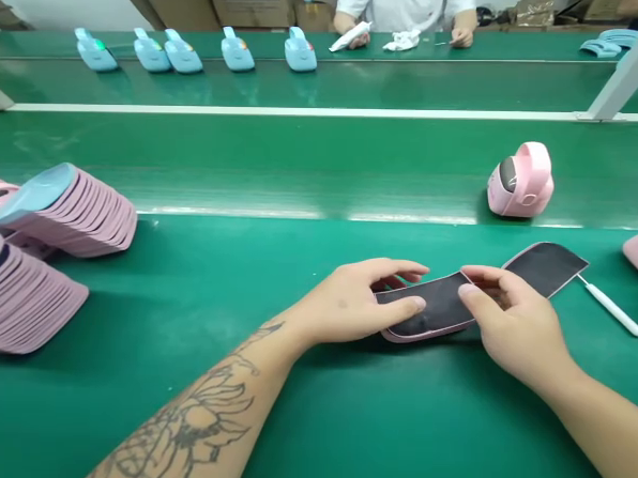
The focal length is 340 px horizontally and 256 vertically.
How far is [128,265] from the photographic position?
0.475 meters

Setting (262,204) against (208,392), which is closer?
(208,392)

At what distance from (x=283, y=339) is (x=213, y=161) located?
1.690ft

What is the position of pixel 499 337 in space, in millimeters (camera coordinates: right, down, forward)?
(148, 107, 260)

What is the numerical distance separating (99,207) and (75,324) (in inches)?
7.20

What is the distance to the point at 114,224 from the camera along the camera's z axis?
47.4 centimetres

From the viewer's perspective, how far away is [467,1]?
1.030 metres

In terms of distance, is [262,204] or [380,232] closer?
[380,232]

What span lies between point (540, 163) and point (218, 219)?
45.3 centimetres

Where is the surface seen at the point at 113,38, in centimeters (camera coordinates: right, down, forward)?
(-84.5, -111.4, 151.5)

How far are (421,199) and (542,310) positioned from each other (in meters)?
0.300

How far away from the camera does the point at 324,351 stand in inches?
14.29

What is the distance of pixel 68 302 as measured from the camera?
41.8 cm

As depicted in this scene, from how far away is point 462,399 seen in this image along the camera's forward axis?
30.6 cm

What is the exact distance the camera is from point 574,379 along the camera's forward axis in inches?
9.37

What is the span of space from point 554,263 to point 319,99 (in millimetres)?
882

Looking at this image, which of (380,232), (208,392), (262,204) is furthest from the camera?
(262,204)

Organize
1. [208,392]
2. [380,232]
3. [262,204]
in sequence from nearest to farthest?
[208,392]
[380,232]
[262,204]

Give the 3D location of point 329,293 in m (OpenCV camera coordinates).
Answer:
(0.012, 0.064, 0.301)

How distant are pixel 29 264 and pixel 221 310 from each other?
0.190 metres

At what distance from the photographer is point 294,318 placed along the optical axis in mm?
295

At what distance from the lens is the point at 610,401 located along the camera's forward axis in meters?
0.227
